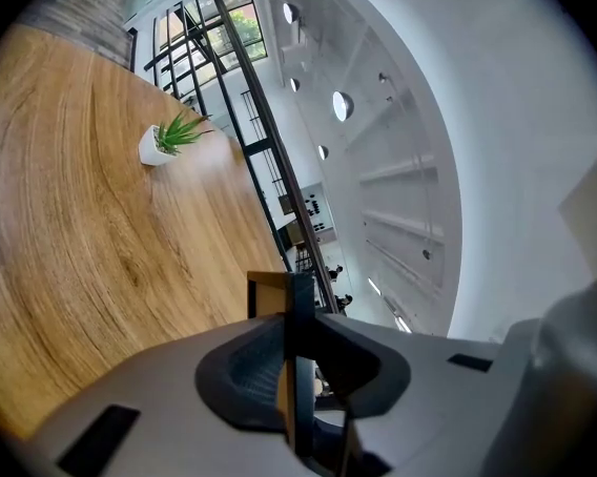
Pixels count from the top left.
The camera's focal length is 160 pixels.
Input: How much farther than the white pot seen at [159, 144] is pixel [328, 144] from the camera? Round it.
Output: Roughly 479 centimetres.
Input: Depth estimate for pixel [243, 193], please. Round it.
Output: Pixel [243, 193] sits about 61 centimetres away.
